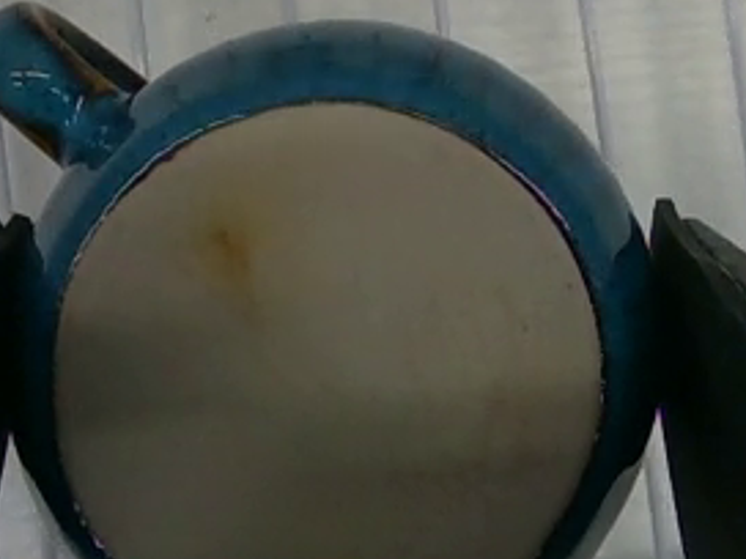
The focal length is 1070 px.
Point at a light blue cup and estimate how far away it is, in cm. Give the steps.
Position in the image: (341, 363)
Edge pixels: (26, 334), (653, 370)
Size in pixels = sqrt((653 - 26)**2 + (370 - 334)**2) = 628 px
Physical size ~ 7.4 cm
Depth = focal length * physical size / size in pixels = 1070 * 7.4 / 628 = 12.6 cm
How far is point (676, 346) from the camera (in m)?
0.135
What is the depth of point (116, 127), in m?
0.129
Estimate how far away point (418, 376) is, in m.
0.124
